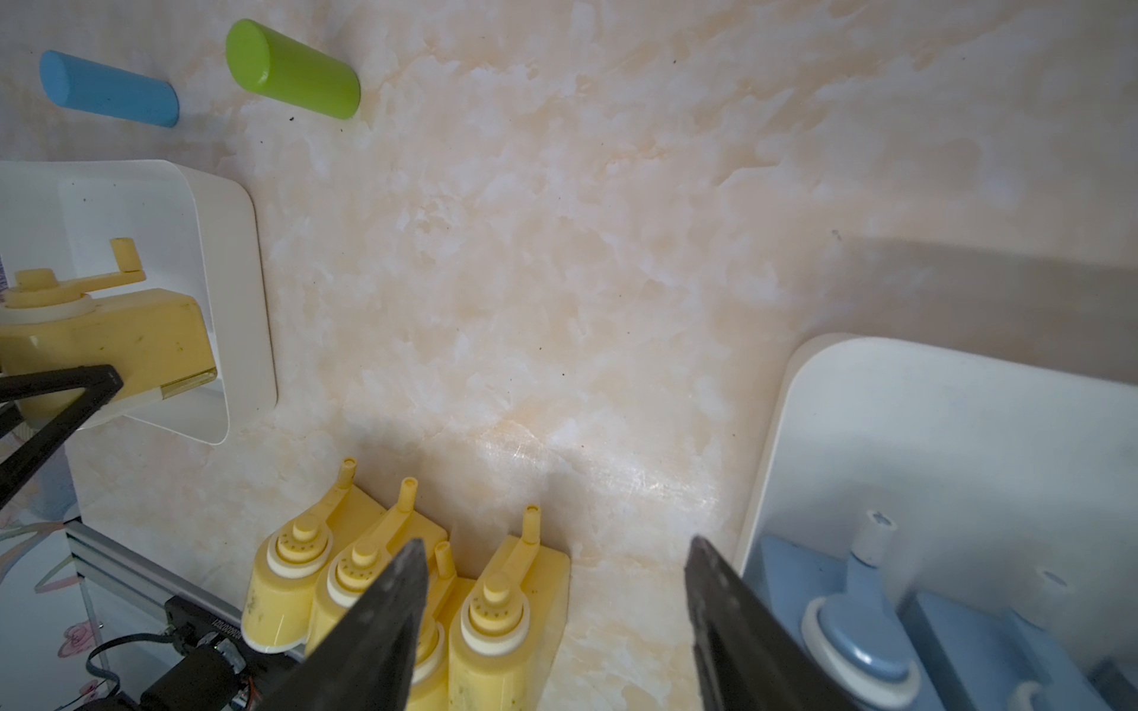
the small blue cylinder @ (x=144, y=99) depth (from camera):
27 cm
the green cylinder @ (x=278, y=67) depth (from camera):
19 cm
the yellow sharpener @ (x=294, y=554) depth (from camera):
24 cm
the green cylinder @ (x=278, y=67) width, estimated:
3 cm
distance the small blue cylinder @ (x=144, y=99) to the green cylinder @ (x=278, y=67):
17 cm
